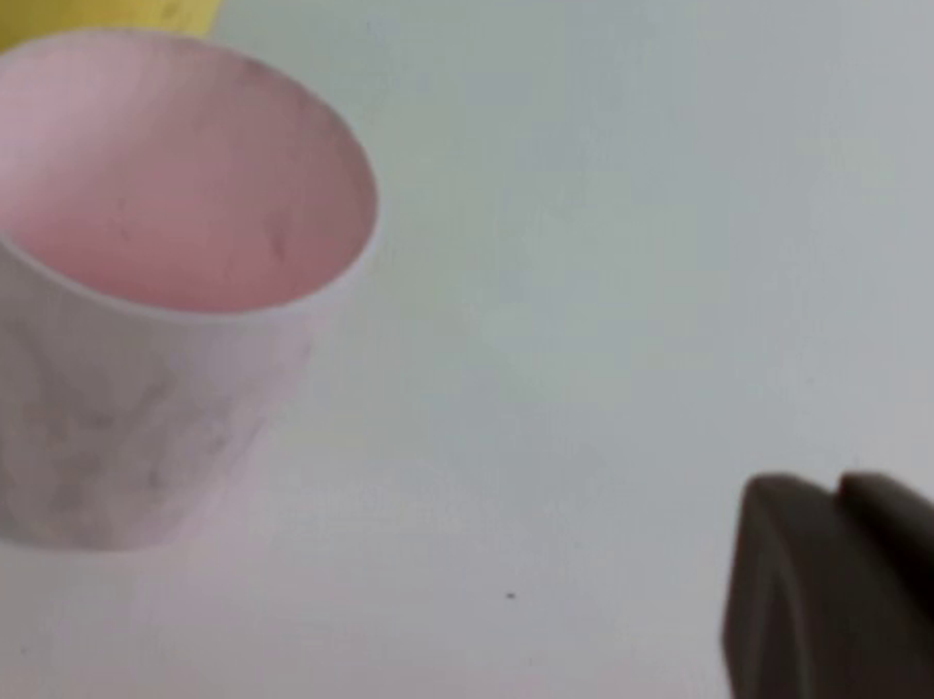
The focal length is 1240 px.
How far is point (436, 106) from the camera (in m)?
0.39
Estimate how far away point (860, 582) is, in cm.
9.3
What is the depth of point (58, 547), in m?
0.24
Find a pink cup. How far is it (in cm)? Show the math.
Pixel: (165, 209)
Opposite edges: (156, 32), (179, 533)
Size in the image = sqrt((179 - 156)**2 + (533 - 32)**2) = 502 px
Real size ~ 9.8 cm
Distance from the camera = focal length * real size / size in the image = 1240 * 9.8 / 502 = 24.2 cm
